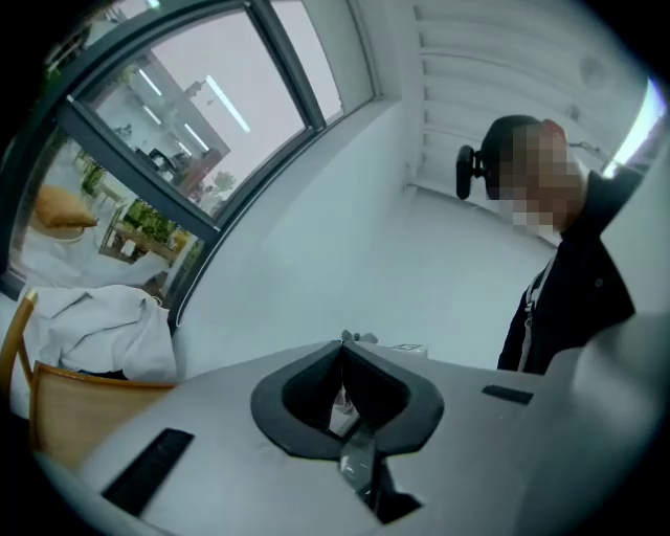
Tell me whether point (241,133) is closer to the camera than point (407,258). Answer in JSON. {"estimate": true}
Point (439,216) further away than point (225,197)? Answer in JSON. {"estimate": true}
In this picture, how far from the camera is point (360,311)? Answer in metres. A rough figure will do. Answer in JSON. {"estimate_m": 1.3}
How far away from the viewer does point (482,245) sit? Answer in metres. A rough figure will do. Answer in JSON. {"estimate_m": 1.3}
